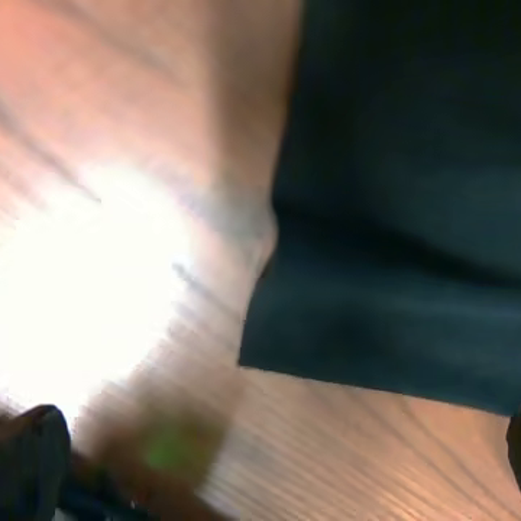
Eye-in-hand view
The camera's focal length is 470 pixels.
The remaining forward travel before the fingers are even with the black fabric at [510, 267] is 16.6cm.
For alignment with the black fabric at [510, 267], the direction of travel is right.
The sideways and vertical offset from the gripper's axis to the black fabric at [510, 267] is 12.5cm to the right and 4.7cm down.
